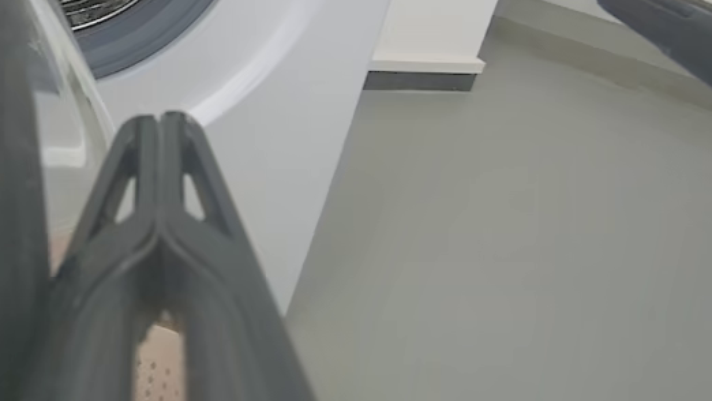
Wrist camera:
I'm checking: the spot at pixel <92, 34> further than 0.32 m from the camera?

yes

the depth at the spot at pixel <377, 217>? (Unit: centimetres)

102.2

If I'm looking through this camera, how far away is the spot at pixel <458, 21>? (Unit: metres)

1.402

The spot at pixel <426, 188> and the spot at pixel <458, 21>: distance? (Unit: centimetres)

45.4

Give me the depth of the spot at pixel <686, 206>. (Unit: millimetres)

1297

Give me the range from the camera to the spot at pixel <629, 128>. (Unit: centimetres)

147.8

